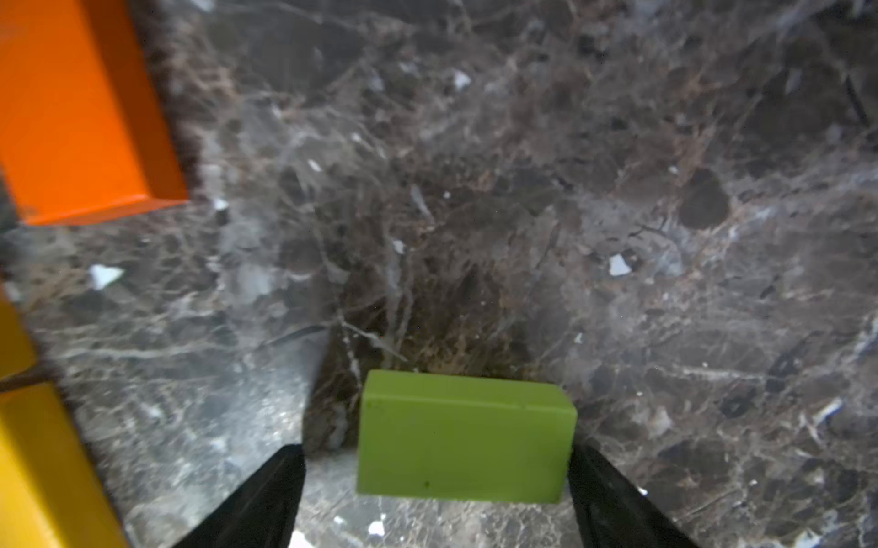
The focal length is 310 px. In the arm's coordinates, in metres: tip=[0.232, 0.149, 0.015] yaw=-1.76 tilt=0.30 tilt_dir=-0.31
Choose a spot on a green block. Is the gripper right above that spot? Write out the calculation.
Green block: at (463, 436)
Going straight down, the gripper lands at: (436, 457)
Error right in the picture ~ 0.006 m
Error up in the picture ~ 0.014 m
Picture right, in the arm's axes = (cos(yaw), sin(yaw)) = (cos(-1.76), sin(-1.76)) = (-0.188, -0.982)
Picture up, in the arm's axes = (-sin(yaw), cos(yaw)) = (0.982, -0.188)
Move = error right * picture right + error up * picture up = 0.006 * (-0.188, -0.982) + 0.014 * (0.982, -0.188) = (0.013, -0.009) m
Target = tip + move = (0.232, 0.149) + (0.013, -0.009) = (0.245, 0.140) m
Distance to move = sqrt(0.013**2 + (-0.009)**2) = 0.016 m
Lined up (within 0.02 m)? 0.016 < 0.02, so yes
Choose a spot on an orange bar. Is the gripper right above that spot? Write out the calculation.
Orange bar: at (80, 119)
Going straight down, the gripper lands at: (436, 457)
Error right in the picture ~ -0.080 m
Error up in the picture ~ 0.087 m
Picture right, in the arm's axes = (cos(yaw), sin(yaw)) = (cos(-1.76), sin(-1.76)) = (-0.188, -0.982)
Picture up, in the arm's axes = (-sin(yaw), cos(yaw)) = (0.982, -0.188)
Move = error right * picture right + error up * picture up = -0.080 * (-0.188, -0.982) + 0.087 * (0.982, -0.188) = (0.100, 0.062) m
Target = tip + move = (0.232, 0.149) + (0.100, 0.062) = (0.332, 0.211) m
Distance to move = sqrt(0.100**2 + 0.062**2) = 0.118 m
Lined up (within 0.02 m)? 0.118 >= 0.02, so no
